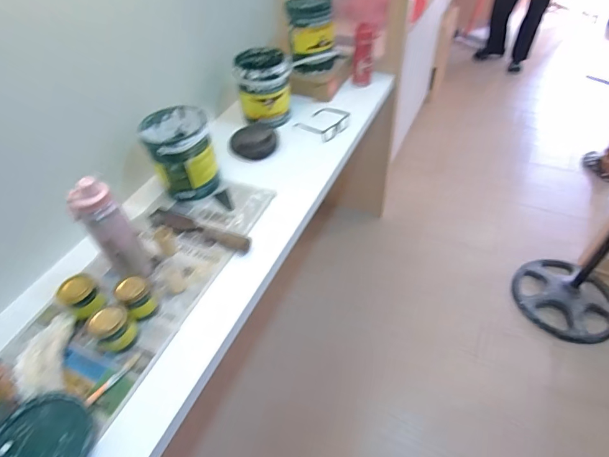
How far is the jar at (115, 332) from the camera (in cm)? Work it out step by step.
Opposite edges: (99, 310), (128, 348)
Actual size: about 9.5 cm
Size in pixels = sqrt((128 - 99)^2 + (348 - 310)^2) = 48 px
Focal length: about 380 px
Distance from the camera = focal length * actual size / size in pixels = 380 * 9.5 / 48 = 75.2 cm
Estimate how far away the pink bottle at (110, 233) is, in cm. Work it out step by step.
Opposite edges: (84, 176), (146, 278)
Actual size: about 25.0 cm
Size in pixels = sqrt((146 - 84)^2 + (278 - 176)^2) = 119 px
Distance from the camera = focal length * actual size / size in pixels = 380 * 25.0 / 119 = 79.8 cm
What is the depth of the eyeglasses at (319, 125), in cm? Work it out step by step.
Opposite edges: (294, 125), (349, 113)
Actual size: about 18.8 cm
Size in pixels = sqrt((349 - 294)^2 + (125 - 113)^2) = 56 px
Distance from the camera = focal length * actual size / size in pixels = 380 * 18.8 / 56 = 127.6 cm
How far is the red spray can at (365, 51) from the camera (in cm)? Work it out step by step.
Opposite edges: (365, 22), (360, 86)
Actual size: about 22.8 cm
Size in pixels = sqrt((365 - 360)^2 + (86 - 22)^2) = 64 px
Distance from the camera = focal length * actual size / size in pixels = 380 * 22.8 / 64 = 135.4 cm
